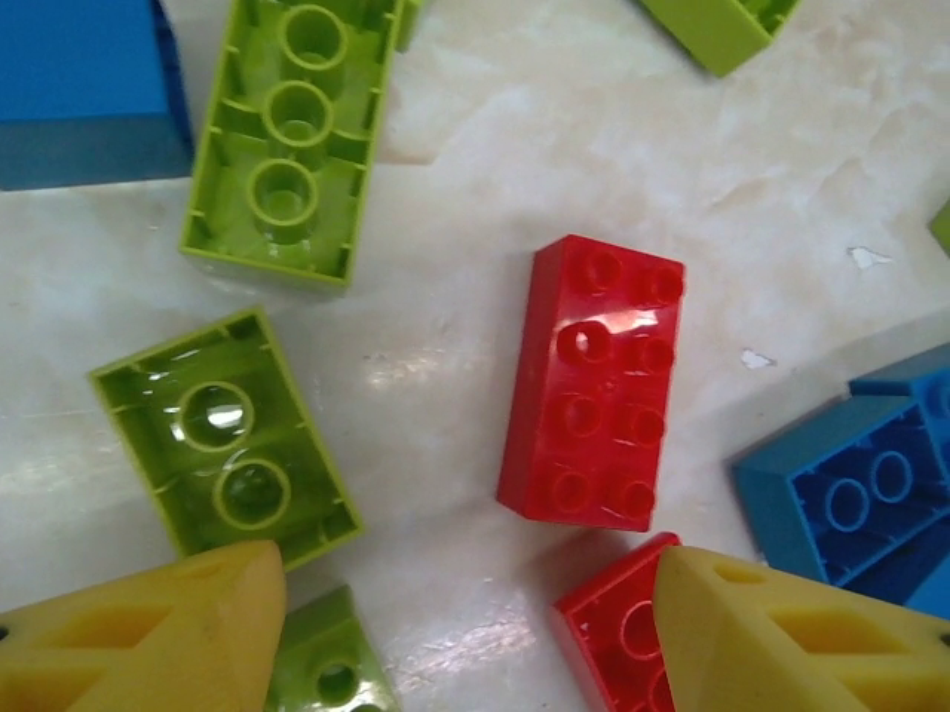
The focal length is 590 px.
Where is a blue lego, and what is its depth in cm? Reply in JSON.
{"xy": [849, 485], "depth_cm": 14.6}
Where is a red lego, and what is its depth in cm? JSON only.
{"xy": [595, 364], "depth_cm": 12.8}
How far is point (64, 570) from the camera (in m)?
0.118
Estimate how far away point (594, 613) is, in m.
0.126
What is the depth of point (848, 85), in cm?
17.8
